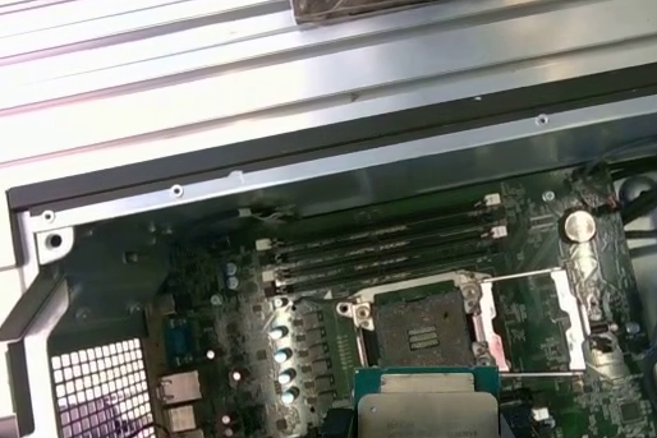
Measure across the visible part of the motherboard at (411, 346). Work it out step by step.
Real size ≈ 29.8 cm
Endpoints: (168, 374), (641, 321)
Size in the image = √((641 - 168)² + (374 - 321)²) = 476 px
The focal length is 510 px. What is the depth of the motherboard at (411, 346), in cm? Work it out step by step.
Depth = focal length × real size / size in the image = 510 × 29.8 / 476 = 31.9 cm
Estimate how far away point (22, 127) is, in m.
0.366
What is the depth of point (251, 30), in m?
0.374
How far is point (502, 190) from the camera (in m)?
0.336
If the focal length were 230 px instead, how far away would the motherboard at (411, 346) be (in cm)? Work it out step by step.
Depth = focal length × real size / size in the image = 230 × 29.8 / 476 = 14.4 cm
